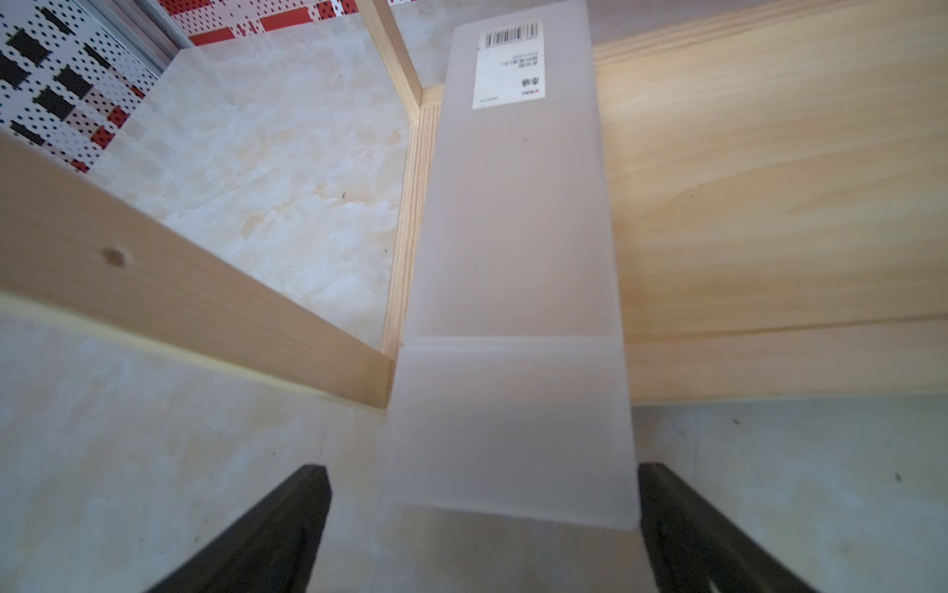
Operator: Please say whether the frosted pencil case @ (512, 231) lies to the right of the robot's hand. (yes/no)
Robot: Yes
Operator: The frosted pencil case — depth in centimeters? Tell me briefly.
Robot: Maybe 12.1cm.
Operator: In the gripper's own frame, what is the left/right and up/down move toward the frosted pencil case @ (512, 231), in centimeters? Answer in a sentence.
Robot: Move the gripper 1.2cm right and 5.2cm up.
